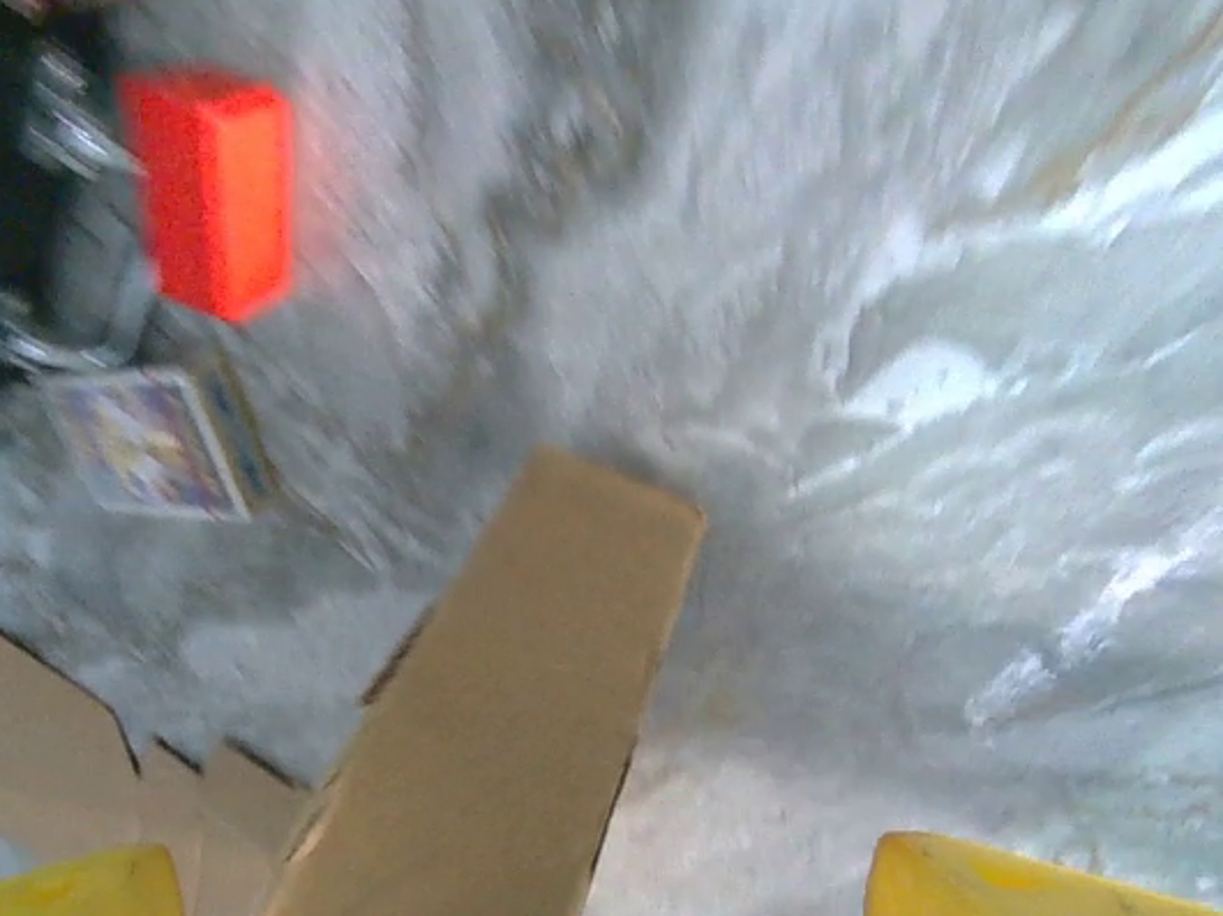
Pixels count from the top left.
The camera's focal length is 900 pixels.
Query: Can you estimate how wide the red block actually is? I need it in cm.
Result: 4
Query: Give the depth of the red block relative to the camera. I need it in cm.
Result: 23
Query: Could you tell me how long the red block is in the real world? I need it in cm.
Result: 7
